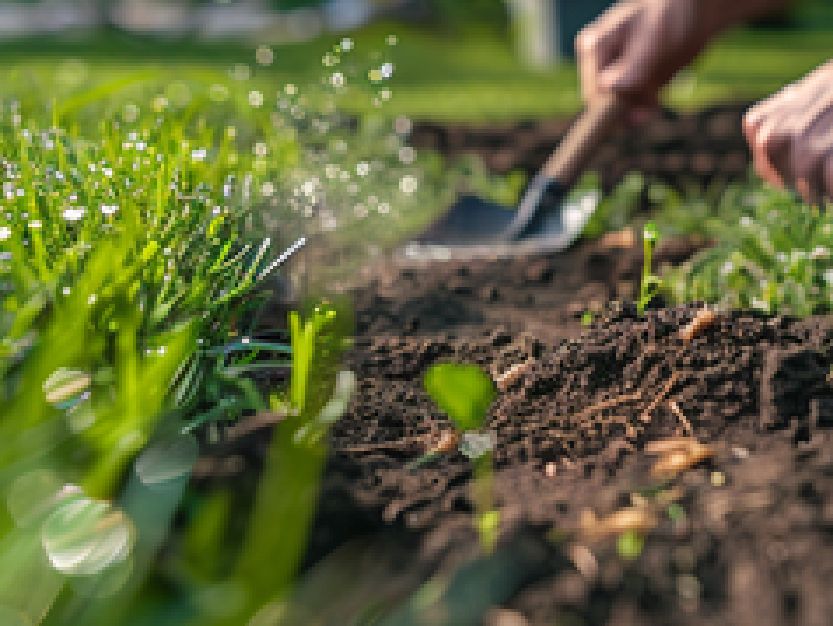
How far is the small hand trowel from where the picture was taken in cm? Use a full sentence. The distance from the camera to the small hand trowel is 99.4 cm.
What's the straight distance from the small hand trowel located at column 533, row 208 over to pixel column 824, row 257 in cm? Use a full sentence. The direct distance between the small hand trowel located at column 533, row 208 and pixel column 824, row 257 works out to 27.6 cm.
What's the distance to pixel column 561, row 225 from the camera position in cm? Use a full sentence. Looking through the camera, pixel column 561, row 225 is about 99.4 cm away.
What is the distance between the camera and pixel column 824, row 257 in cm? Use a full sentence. The image puts pixel column 824, row 257 at a depth of 77.4 cm.
